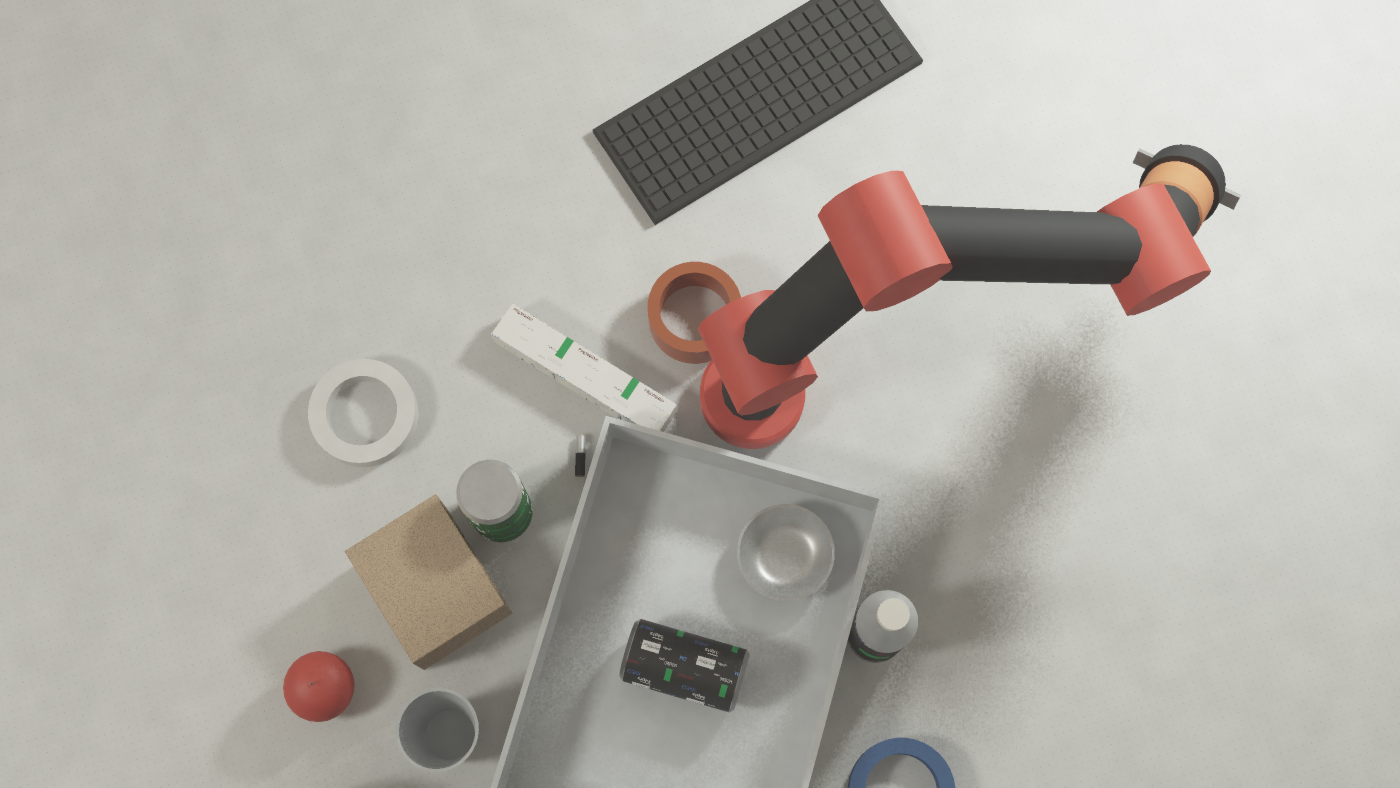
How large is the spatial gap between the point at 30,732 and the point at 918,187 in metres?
1.109

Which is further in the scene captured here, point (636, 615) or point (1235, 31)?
point (1235, 31)

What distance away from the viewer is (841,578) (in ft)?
6.091

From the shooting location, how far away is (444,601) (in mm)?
1774

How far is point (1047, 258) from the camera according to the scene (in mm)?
1569

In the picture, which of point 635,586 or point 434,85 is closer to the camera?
point 635,586

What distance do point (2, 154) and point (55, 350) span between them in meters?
0.240

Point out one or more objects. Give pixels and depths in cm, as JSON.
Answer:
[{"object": "can", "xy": [494, 500], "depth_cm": 175.5}]

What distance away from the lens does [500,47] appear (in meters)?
2.003

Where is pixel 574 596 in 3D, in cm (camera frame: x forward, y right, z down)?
(185.2, -13.2, 21.3)

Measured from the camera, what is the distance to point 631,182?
1950 mm

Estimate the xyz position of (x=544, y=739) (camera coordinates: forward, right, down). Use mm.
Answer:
(1817, -160, 356)

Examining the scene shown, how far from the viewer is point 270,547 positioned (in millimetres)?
1867

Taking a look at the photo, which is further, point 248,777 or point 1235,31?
point 1235,31

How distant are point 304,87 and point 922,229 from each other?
0.824 m

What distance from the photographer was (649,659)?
1.771 m

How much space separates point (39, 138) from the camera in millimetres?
1976

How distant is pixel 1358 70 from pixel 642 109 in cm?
81.2
